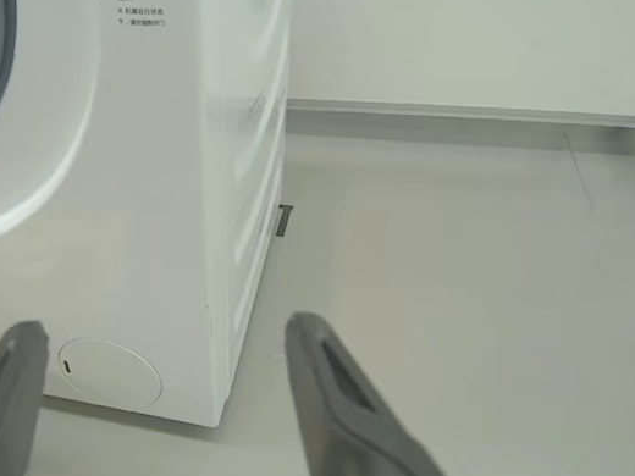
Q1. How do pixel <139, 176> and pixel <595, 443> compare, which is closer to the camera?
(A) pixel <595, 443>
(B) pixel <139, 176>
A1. (B)

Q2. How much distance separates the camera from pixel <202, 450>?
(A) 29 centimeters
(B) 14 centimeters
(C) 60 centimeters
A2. (C)

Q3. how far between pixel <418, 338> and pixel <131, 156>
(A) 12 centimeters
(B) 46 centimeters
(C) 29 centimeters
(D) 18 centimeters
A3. (B)

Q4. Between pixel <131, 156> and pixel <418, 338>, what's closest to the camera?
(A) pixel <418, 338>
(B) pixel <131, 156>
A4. (B)

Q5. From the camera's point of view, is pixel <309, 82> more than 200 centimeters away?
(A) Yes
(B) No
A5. (B)

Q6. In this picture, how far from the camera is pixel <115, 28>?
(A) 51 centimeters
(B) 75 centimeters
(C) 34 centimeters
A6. (C)

